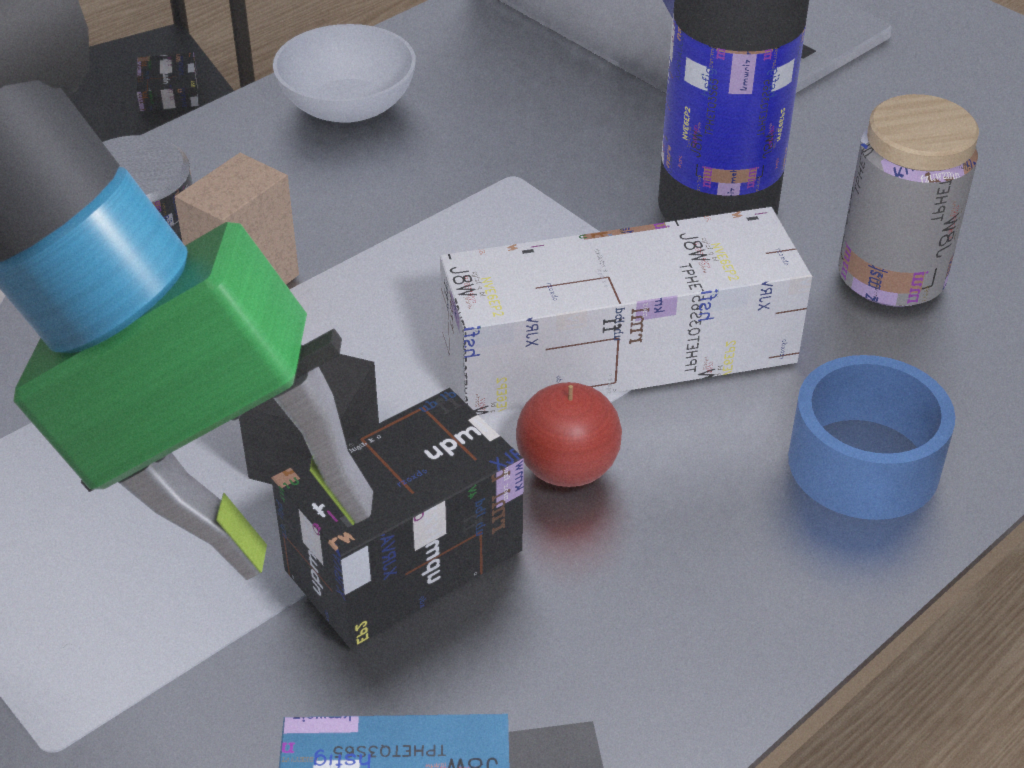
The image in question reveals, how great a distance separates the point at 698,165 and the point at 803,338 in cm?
14.2

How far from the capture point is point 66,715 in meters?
0.839

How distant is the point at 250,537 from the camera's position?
625 mm

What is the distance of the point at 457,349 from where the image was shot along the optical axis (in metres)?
0.991

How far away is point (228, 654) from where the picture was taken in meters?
0.870

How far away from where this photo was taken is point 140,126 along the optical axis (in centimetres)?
205.8

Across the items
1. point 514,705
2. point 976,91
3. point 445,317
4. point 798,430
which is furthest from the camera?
point 976,91

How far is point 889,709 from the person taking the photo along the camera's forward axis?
1709mm

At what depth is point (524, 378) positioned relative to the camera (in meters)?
0.991

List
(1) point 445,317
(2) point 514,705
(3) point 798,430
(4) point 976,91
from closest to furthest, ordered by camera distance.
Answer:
(2) point 514,705
(3) point 798,430
(1) point 445,317
(4) point 976,91

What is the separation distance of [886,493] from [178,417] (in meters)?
0.498

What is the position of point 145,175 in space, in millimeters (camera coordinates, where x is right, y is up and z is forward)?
(-260, 148, 1131)

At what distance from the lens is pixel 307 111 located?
1219mm

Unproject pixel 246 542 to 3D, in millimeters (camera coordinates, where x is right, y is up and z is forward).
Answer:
(-103, -62, 620)

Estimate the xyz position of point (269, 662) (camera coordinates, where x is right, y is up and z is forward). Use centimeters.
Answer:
(-13.2, -15.1, 86.6)

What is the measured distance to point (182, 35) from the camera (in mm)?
2219

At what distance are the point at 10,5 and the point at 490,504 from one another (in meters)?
0.438

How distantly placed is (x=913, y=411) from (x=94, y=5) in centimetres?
214.4

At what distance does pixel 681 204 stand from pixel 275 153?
315mm

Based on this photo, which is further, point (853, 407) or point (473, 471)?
point (853, 407)

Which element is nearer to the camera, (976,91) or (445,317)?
(445,317)

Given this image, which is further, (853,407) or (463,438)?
(853,407)

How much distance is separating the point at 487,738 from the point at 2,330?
56.6 centimetres
